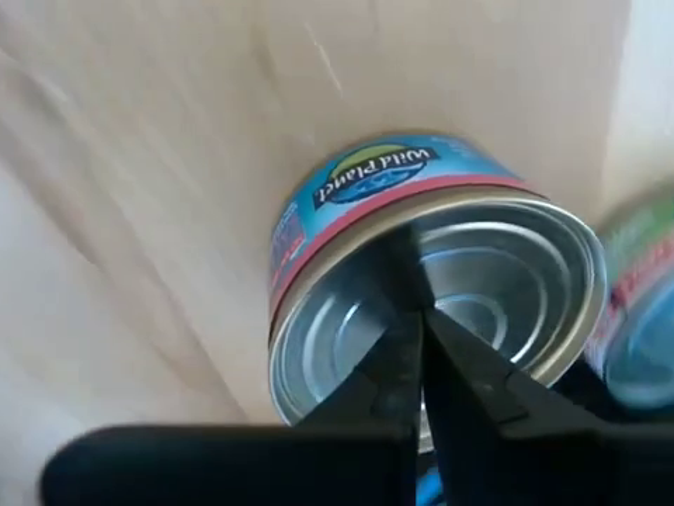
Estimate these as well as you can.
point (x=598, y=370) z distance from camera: 6.4 inches.
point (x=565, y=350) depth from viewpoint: 4.6 inches.
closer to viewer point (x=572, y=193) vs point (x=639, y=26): Point (x=639, y=26).
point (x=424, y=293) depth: 3.9 inches.
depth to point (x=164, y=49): 3.9 inches.
